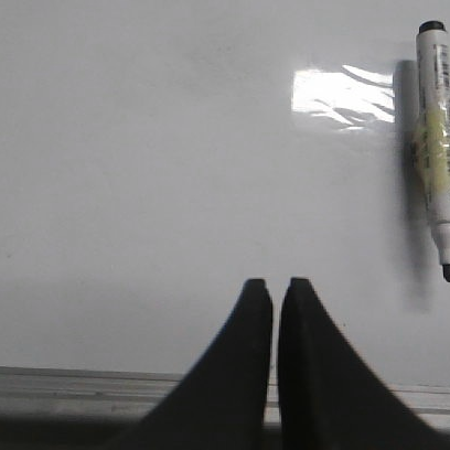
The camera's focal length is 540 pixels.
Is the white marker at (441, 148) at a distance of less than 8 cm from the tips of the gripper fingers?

no

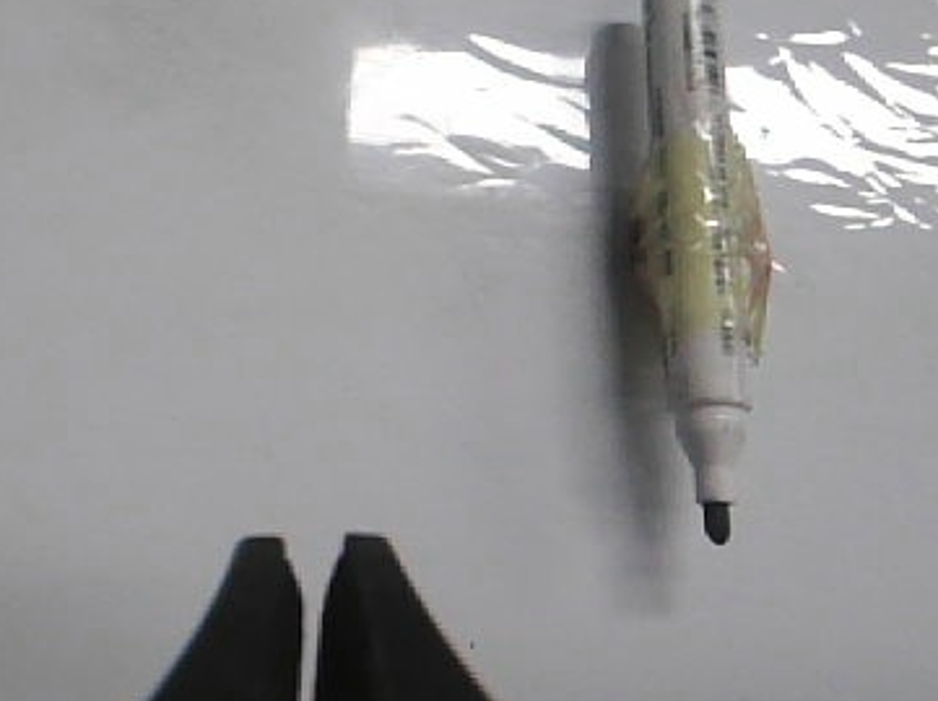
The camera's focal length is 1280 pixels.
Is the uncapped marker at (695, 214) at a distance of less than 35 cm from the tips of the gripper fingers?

yes

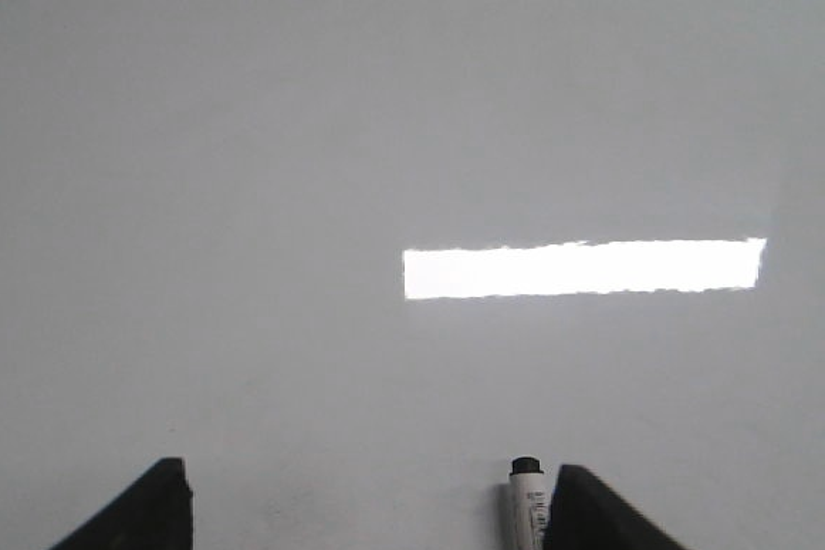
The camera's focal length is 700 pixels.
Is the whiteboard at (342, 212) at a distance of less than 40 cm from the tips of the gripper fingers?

yes

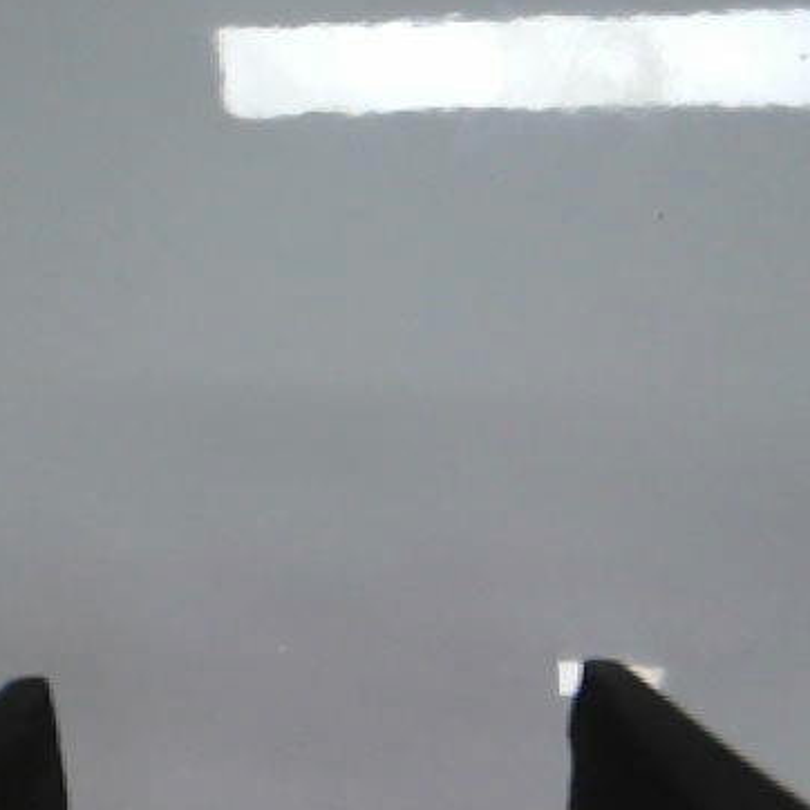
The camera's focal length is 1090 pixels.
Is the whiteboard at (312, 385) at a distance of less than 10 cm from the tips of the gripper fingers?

no

